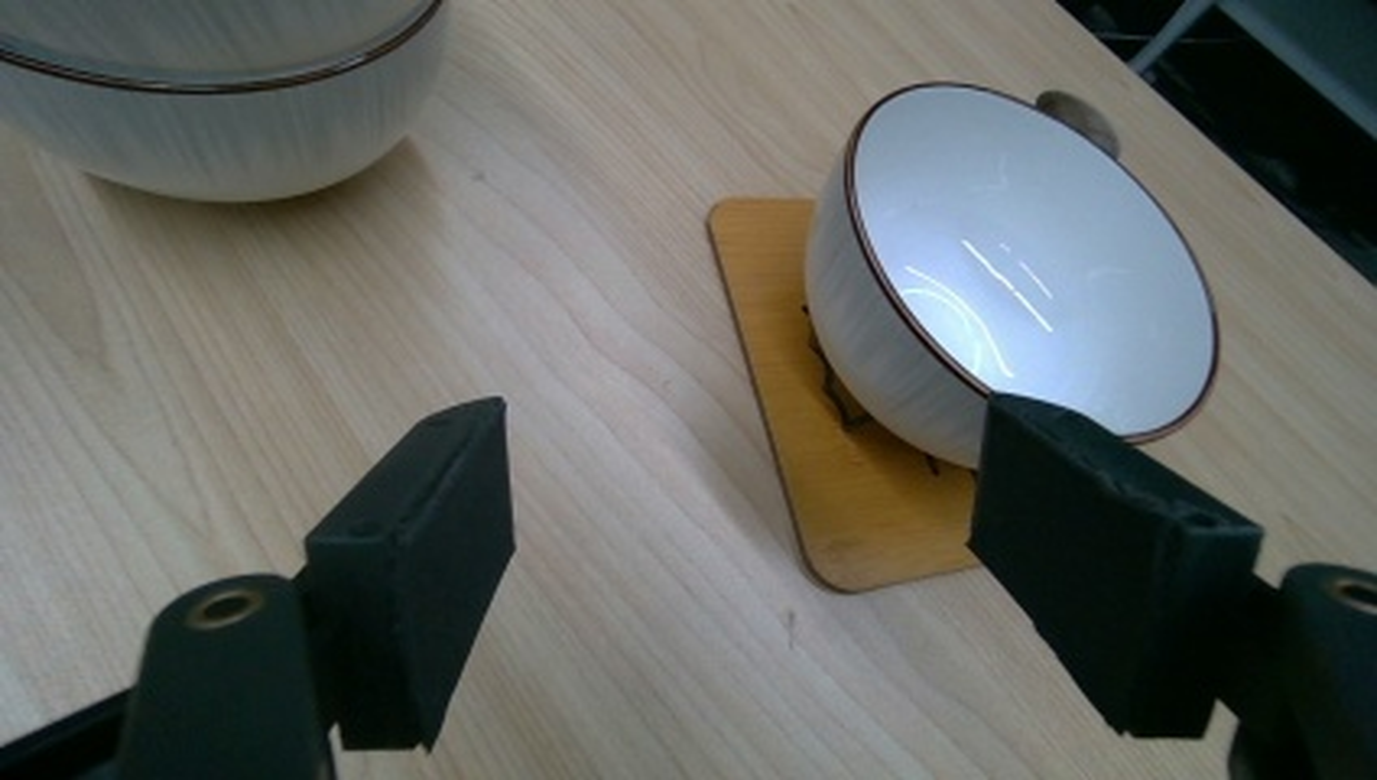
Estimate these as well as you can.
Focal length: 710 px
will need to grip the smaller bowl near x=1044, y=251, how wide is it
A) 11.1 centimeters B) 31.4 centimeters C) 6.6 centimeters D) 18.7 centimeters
A
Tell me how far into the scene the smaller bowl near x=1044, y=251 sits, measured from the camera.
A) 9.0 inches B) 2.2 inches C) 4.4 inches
A
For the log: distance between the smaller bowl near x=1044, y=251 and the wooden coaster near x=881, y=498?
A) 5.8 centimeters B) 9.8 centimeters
B
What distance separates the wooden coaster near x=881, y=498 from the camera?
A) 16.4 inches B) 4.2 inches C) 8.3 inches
C
